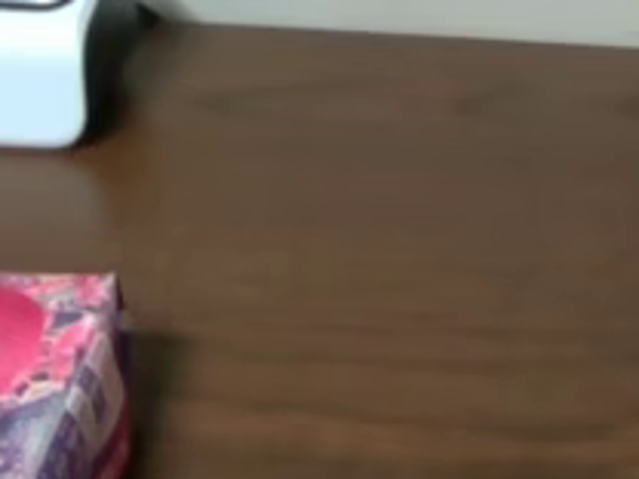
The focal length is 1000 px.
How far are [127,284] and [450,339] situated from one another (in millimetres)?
129

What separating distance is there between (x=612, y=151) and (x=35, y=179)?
10.68 inches

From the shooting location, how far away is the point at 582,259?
0.405 metres

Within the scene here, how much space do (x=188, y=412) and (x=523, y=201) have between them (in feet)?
0.598

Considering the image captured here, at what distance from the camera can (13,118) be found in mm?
481

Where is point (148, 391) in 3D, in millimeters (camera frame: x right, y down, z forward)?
(-56, 51, 353)

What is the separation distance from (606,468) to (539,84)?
0.279 meters

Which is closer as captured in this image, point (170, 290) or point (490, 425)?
point (490, 425)

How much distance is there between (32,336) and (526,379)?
0.535 feet

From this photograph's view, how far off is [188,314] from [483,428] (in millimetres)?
121

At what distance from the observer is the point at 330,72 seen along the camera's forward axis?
556 mm

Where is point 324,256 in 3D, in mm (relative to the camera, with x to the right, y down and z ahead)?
(4, 7, 414)

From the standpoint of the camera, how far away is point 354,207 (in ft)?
1.458

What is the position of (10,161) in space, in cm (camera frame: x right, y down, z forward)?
(-14.1, -3.7, 48.6)

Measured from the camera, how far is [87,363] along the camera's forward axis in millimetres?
287

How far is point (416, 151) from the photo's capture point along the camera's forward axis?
1.580 ft

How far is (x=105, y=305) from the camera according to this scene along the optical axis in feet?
1.014

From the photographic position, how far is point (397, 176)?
463 millimetres

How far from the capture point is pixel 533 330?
0.369 metres
